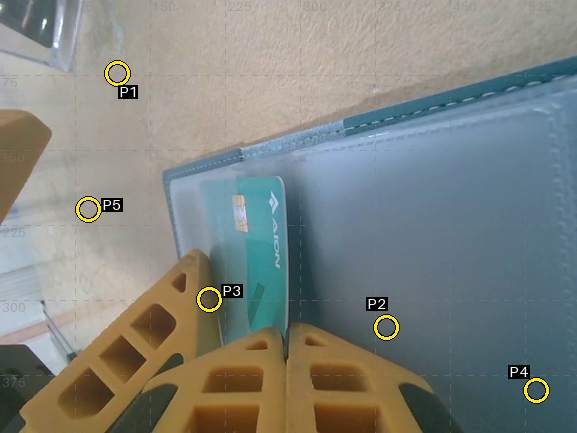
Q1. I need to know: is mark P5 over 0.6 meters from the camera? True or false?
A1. false

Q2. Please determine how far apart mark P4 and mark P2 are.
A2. About 0.030 meters apart.

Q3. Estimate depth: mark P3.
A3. Somewhere near 0.119 meters.

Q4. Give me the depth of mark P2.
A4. 0.083 meters from the camera.

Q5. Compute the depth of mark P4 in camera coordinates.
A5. 0.063 meters or so.

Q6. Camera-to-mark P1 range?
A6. About 0.169 meters from the camera.

